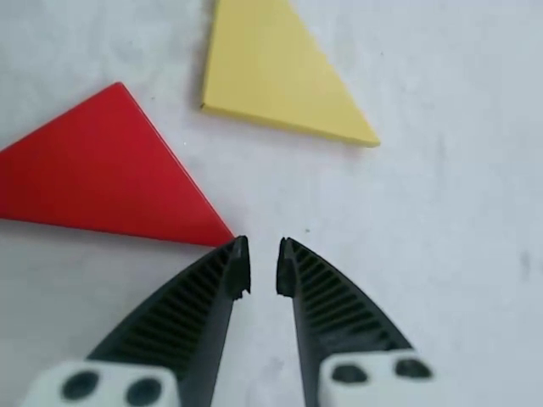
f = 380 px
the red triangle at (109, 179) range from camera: 12.5 centimeters
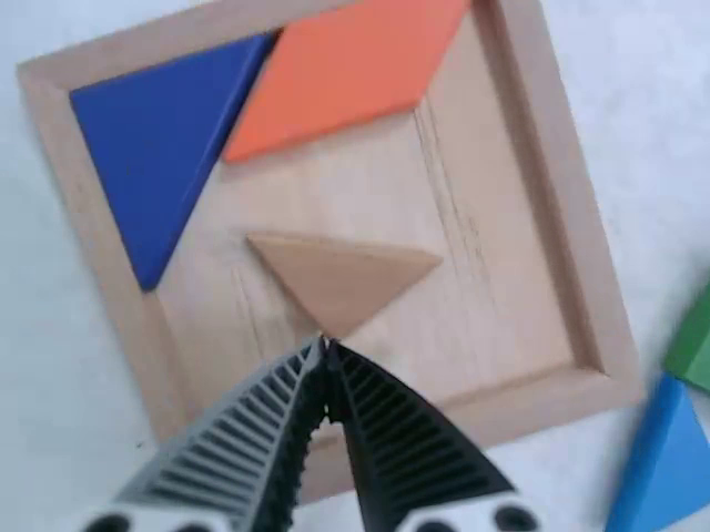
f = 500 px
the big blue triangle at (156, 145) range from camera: 12.7 centimeters
